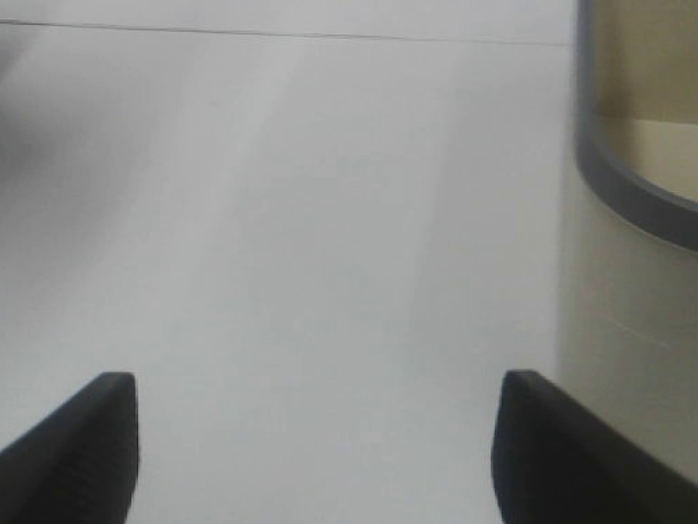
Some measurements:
What's the as-the-crow-flies distance from the white table @ (288, 210) to the beige bin @ (661, 278) (cm)? Return JSON.
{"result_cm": 32.0}
What's the as-the-crow-flies distance from the point at (13, 108) to the point at (314, 420) (cm)? Return JSON.
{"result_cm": 43.6}
What's the as-the-crow-flies distance from the point at (72, 98) to the point at (379, 383) (cm)? Return JSON.
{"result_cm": 41.6}
